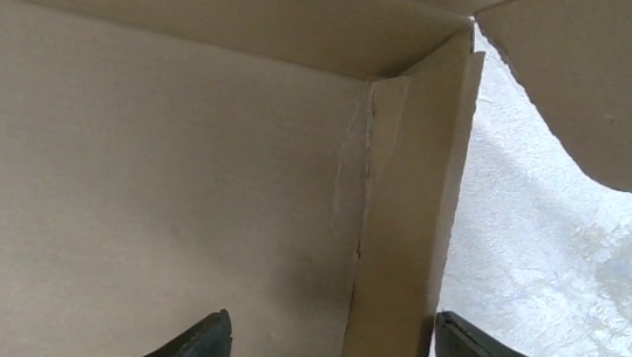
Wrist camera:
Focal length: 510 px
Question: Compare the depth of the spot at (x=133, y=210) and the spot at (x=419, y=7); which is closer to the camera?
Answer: The spot at (x=419, y=7)

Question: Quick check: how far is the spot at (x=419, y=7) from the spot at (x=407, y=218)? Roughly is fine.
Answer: 6 centimeters

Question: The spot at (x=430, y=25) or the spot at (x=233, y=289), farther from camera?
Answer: The spot at (x=233, y=289)

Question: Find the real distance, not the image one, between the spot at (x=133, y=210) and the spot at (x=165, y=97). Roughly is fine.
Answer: 4 centimeters

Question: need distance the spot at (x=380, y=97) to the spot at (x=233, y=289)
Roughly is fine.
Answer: 9 centimeters

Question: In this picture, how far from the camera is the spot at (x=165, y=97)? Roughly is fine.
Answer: 18 centimeters

